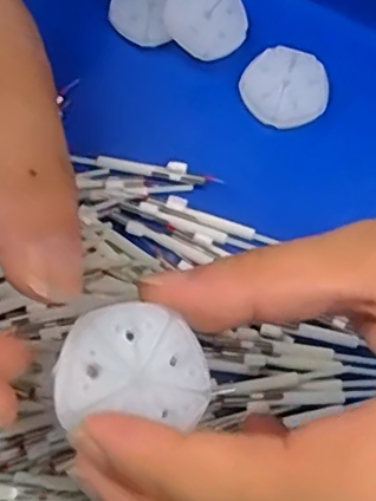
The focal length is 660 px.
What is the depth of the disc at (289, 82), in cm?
29.2
